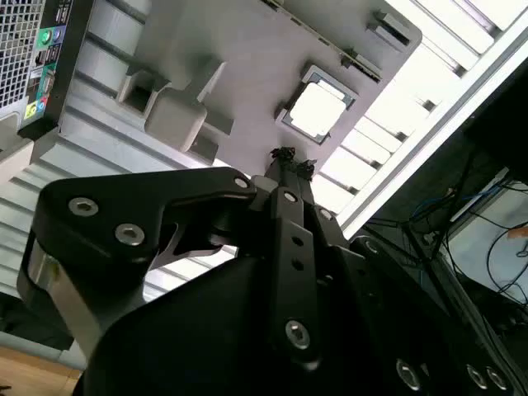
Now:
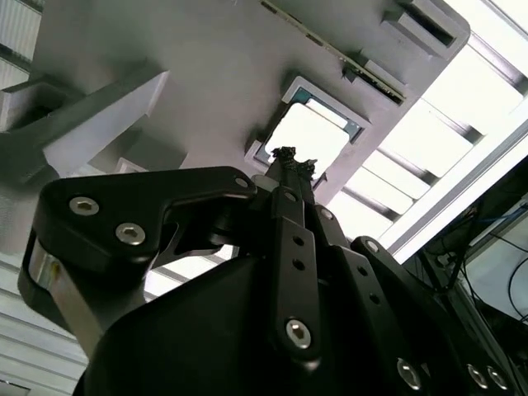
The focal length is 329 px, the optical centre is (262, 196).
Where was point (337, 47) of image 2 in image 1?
[338, 46]
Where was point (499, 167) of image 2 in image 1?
[448, 128]
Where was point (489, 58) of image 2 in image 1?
[436, 53]
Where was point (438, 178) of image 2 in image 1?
[407, 136]
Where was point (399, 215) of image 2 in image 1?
[381, 165]
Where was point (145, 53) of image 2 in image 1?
[211, 49]
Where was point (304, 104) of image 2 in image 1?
[316, 83]
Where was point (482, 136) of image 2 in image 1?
[435, 106]
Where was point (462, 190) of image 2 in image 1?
[424, 146]
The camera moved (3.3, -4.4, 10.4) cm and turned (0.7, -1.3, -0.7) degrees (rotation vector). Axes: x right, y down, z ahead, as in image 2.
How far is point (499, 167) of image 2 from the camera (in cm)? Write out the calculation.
Same point in image 1: (448, 128)
Lens distortion: small
Corrected for the turn = (448, 128) rotated by (-0.7, 1.3, 0.7) degrees = (458, 134)
Parallax in x = 458 − 499 = -41 px
Pixels from centre = 458 − 262 = 196 px
Depth = (focal length × move right − pixels from centre × move ahead) / parallax = (329 × 3.3 − 196 × 10.4) / (-41) = (1085.7 − 2038.4) / (-41) = -952.7 / (-41) = 23.2 cm
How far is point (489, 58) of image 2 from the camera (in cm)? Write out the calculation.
Same point in image 1: (436, 53)
Lens distortion: small
Corrected for the turn = (436, 53) rotated by (-0.7, 1.3, 0.7) degrees = (446, 58)
Parallax in x = 446 − 489 = -43 px
Pixels from centre = 446 − 262 = 184 px
Depth = (focal length × move right − pixels from centre × move ahead) / parallax = (329 × 3.3 − 184 × 10.4) / (-43) = (1085.7 − 1913.6) / (-43) = -827.9 / (-43) = 19.3 cm
